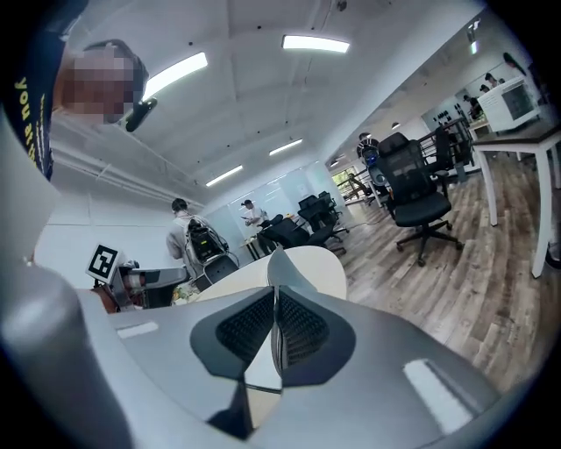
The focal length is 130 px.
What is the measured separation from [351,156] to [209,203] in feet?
20.667

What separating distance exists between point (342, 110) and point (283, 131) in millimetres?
2012

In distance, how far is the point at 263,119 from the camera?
3311mm

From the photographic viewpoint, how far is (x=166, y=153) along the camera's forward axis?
2.434 m

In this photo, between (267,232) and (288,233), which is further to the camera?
(267,232)

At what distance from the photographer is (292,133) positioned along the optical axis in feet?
14.418

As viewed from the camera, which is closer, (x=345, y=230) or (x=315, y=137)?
(x=345, y=230)

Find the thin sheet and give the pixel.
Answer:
(283, 268)

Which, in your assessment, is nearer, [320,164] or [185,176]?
[185,176]

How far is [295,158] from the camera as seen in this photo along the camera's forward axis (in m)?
5.098

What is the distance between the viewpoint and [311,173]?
16.907ft

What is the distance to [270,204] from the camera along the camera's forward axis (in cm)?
494.0

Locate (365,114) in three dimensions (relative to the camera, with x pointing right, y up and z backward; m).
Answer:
(2.217, 2.772, -2.476)

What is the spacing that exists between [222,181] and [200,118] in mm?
2667

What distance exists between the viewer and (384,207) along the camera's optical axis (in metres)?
2.542

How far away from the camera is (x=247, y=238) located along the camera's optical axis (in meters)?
4.672

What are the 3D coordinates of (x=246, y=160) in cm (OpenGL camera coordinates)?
(-126.0, 236.8, -469.8)

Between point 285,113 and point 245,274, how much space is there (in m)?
4.579
